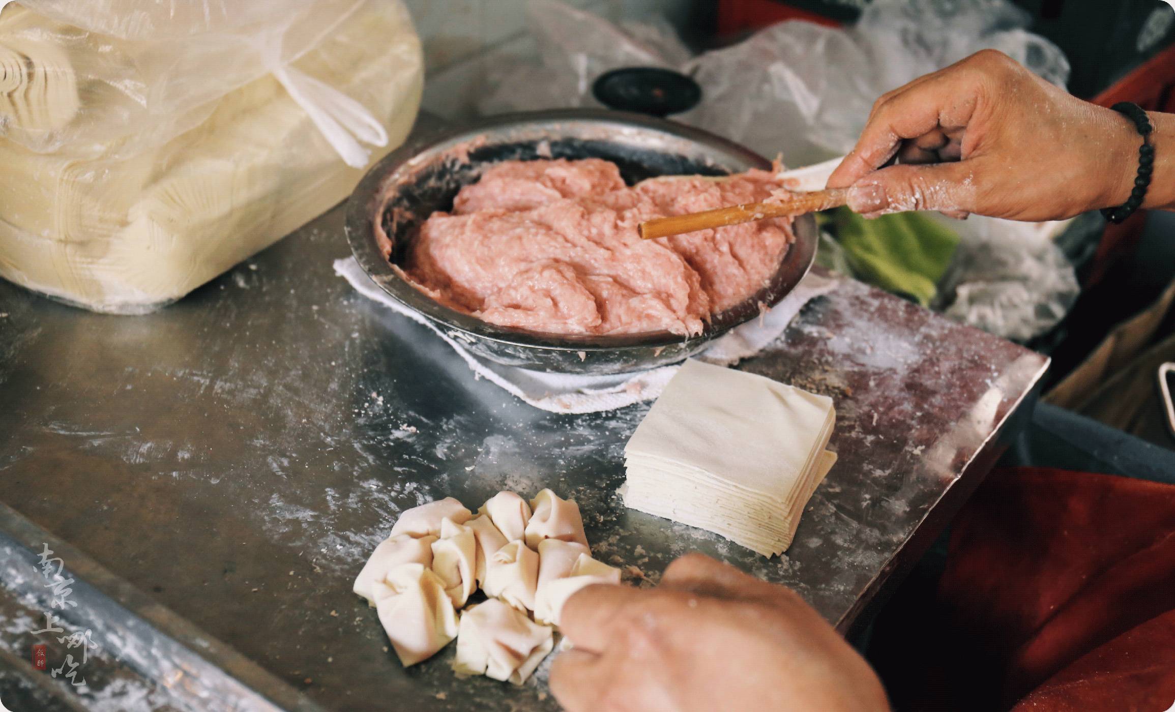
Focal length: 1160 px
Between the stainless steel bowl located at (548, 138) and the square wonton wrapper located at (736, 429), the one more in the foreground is the square wonton wrapper.
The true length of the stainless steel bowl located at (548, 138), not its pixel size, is 27.3 cm.
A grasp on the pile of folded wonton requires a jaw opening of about 10.6 cm.
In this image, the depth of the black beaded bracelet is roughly 57.8 cm.
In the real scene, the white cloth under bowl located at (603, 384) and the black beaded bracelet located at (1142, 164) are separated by 29.3 cm, point to point.
